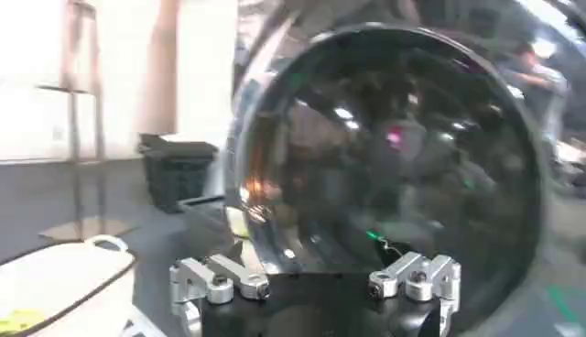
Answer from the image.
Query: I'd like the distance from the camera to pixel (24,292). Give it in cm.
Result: 80.7 cm
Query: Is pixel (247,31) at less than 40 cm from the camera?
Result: no
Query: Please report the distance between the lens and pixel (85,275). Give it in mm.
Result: 913 mm
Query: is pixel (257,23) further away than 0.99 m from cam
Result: no
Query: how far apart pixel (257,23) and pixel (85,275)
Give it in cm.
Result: 89.2 cm
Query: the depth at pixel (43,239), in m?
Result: 1.395 m
